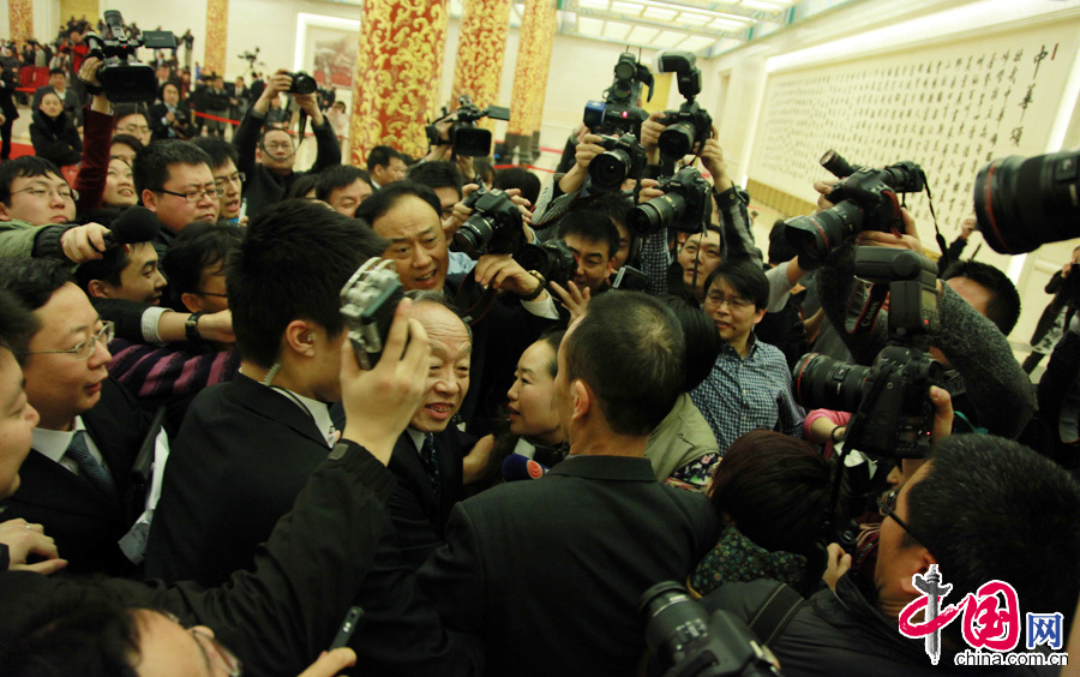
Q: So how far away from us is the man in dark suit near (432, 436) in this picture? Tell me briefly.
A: 1.4 meters or so.
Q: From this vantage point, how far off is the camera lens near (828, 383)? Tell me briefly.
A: Around 1.2 meters.
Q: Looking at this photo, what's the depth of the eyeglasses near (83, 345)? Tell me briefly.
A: I'd estimate 1.2 meters.
